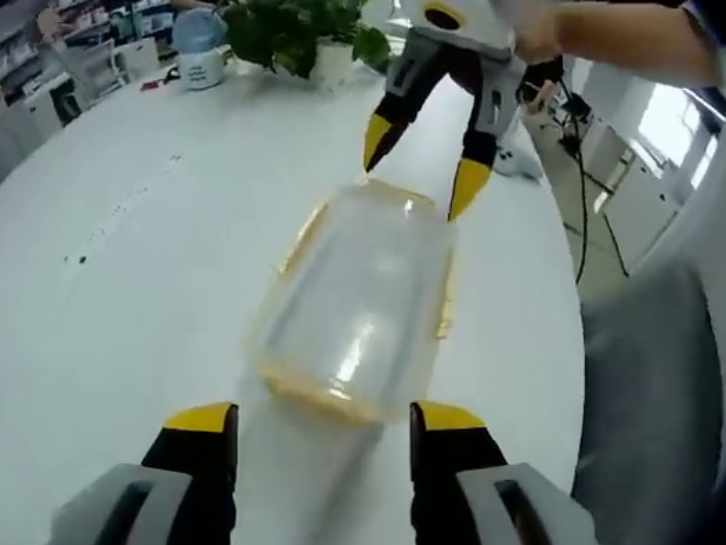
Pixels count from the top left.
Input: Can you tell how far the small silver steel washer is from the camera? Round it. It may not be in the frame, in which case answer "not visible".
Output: not visible
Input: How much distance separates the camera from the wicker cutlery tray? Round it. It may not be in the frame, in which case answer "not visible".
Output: not visible
Input: distance from the potted plant located at <307, 24> to pixel <246, 429>? A rough figure will do. It may not be in the frame, in which case answer "not visible".
Output: Looks like 599 mm.
Input: the depth at the pale blue jug? A rough figure will do. It may not be in the frame, in which case answer "not visible".
Output: Roughly 435 mm from the viewpoint.
Input: Of the two, pixel <542, 292> and the white table located at <107, 280>, which is closest to the camera? It may not be in the frame, in which case answer "not visible".
Output: The white table located at <107, 280> is closest.
